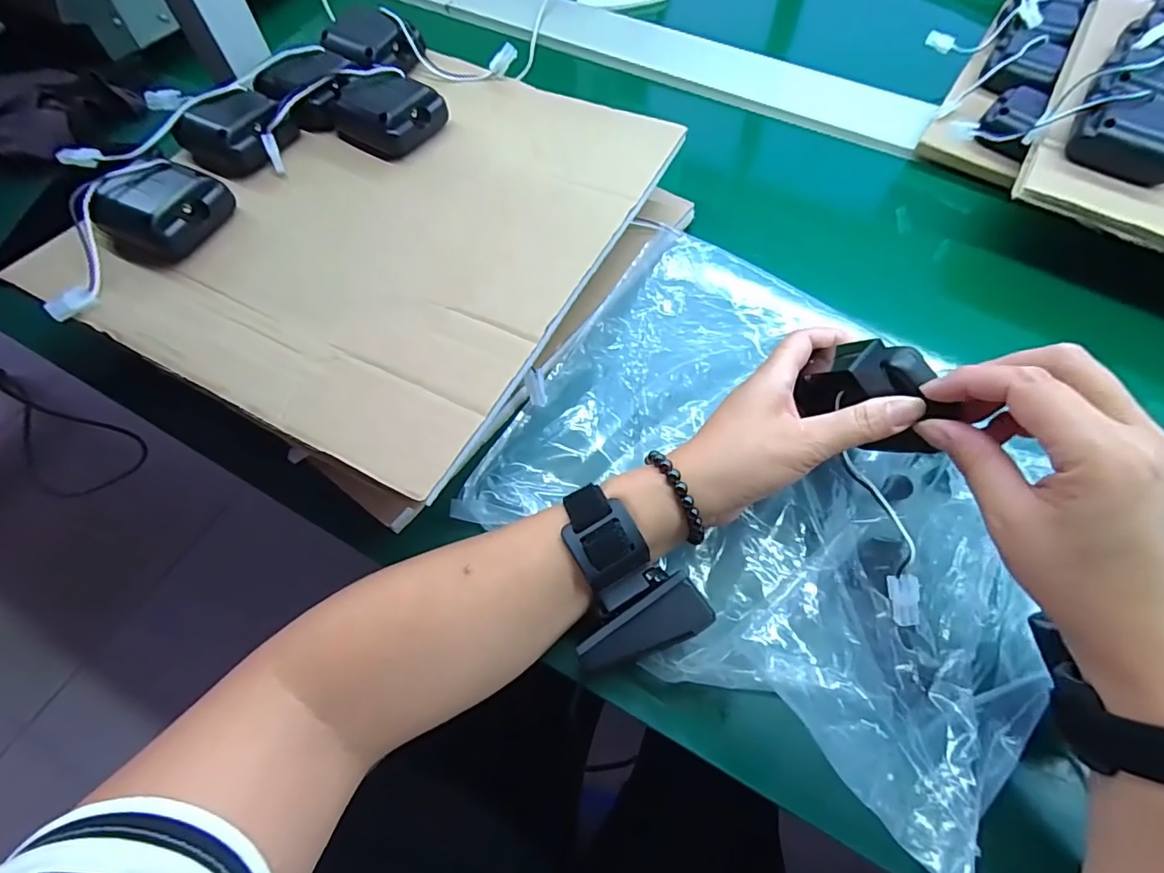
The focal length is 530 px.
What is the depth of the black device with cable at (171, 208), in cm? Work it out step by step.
Edge pixels: (89, 208), (235, 208)
Actual size ~ 9.7 cm
Apparent size = 235 - 89 = 146 px
Depth = focal length * actual size / apparent size = 530 * 9.7 / 146 = 35.2 cm
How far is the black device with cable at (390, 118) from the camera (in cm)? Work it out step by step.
Edge pixels: (333, 118), (448, 118)
Actual size ~ 8.8 cm
Apparent size = 448 - 333 = 115 px
Depth = focal length * actual size / apparent size = 530 * 8.8 / 115 = 40.6 cm
